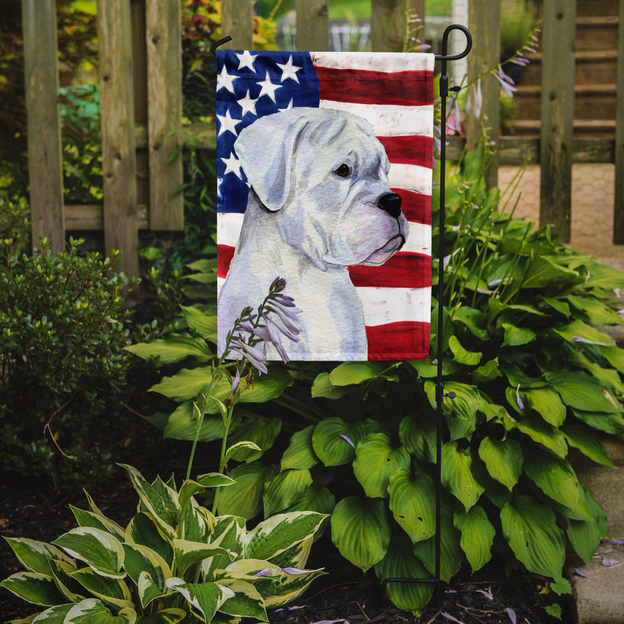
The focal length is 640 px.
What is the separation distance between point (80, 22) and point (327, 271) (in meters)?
3.51

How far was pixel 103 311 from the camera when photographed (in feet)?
8.09

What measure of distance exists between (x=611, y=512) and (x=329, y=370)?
118 cm

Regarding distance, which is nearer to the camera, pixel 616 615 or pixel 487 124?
pixel 616 615

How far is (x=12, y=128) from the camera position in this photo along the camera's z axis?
4.14 meters

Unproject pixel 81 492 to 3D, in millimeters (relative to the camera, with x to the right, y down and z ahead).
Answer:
(-890, 695, 2482)

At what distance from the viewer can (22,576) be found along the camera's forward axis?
1644 mm

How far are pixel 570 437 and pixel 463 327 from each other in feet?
1.77

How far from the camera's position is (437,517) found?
6.48ft

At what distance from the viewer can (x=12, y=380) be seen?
2.46 metres

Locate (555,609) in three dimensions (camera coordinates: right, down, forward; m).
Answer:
(0.77, 0.94, 2.04)

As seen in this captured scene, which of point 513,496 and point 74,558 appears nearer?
point 74,558

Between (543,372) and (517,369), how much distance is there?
14 centimetres

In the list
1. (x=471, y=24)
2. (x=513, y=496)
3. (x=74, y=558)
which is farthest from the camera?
(x=471, y=24)

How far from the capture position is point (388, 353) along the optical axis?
2047 millimetres

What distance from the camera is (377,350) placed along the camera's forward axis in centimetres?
204

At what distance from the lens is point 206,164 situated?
3619mm

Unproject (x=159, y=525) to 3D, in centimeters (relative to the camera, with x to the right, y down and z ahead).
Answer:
(-40, 56, 169)

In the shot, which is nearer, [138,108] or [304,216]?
[304,216]

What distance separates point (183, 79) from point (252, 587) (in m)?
3.17

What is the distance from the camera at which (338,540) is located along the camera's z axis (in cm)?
199

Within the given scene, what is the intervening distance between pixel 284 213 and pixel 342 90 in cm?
41

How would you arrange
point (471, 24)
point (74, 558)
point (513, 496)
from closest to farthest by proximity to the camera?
point (74, 558) → point (513, 496) → point (471, 24)
